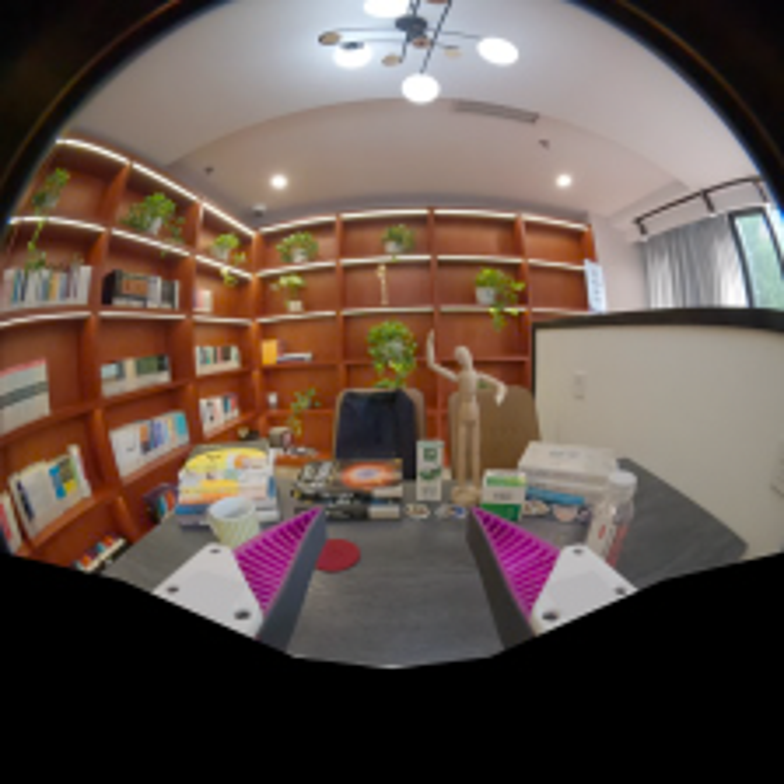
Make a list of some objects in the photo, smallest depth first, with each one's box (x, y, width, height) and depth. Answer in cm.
clear plastic bottle: [584, 469, 53, 95]; 25.3 cm
white patterned cup: [206, 497, 53, 53]; 37.7 cm
red round coaster: [315, 539, 45, 31]; 44.6 cm
green white box: [480, 469, 45, 39]; 52.4 cm
green white box: [416, 441, 28, 59]; 60.8 cm
wooden mannequin figure: [427, 329, 81, 179]; 61.3 cm
book: [290, 458, 112, 42]; 65.1 cm
green potted plant: [210, 234, 32, 28]; 194.2 cm
green potted plant: [476, 266, 49, 63]; 230.7 cm
green potted plant: [382, 224, 31, 32]; 231.9 cm
green potted plant: [276, 231, 42, 31]; 233.8 cm
green potted plant: [368, 322, 48, 66]; 241.4 cm
green potted plant: [273, 273, 31, 39]; 250.7 cm
wooden bookshelf: [0, 140, 595, 427]; 252.4 cm
green potted plant: [287, 388, 35, 50]; 258.6 cm

